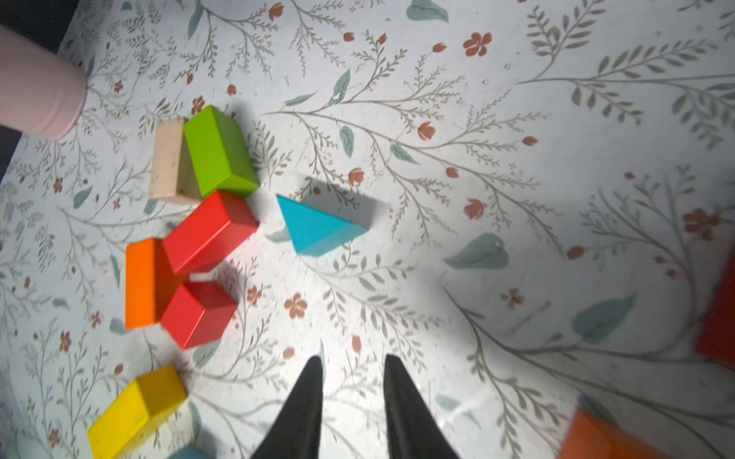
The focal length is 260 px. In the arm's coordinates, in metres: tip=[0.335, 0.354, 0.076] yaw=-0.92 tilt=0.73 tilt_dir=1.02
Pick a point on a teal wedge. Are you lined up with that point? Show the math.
Teal wedge: pixel (314, 226)
Where the gripper would land if it went straight down: (390, 337)
Offset right in the image: about -0.037 m
Offset up in the image: about 0.060 m
Image right, in the arm's axes = (cos(yaw), sin(yaw)) = (cos(-0.92), sin(-0.92)) = (0.606, -0.796)
Image up, in the arm's axes = (-sin(yaw), cos(yaw)) = (0.796, 0.606)
Move = offset right * image right + offset up * image up = -0.037 * (0.606, -0.796) + 0.060 * (0.796, 0.606) = (0.025, 0.066) m
Target = tip + move = (0.335, 0.354) + (0.025, 0.066) = (0.360, 0.420) m
Distance to move = sqrt(0.025^2 + 0.066^2) = 0.071 m
Lined up (within 0.02 m)? 0.071 >= 0.02, so no
